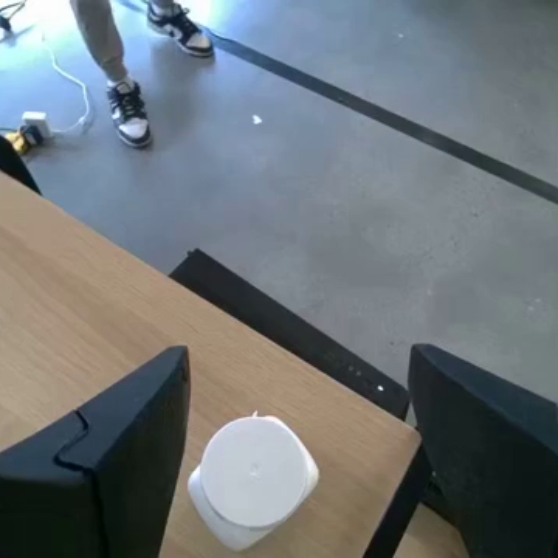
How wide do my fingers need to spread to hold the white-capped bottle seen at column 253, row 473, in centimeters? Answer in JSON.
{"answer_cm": 5.0}
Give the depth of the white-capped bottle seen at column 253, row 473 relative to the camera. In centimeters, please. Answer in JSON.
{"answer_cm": 18.1}
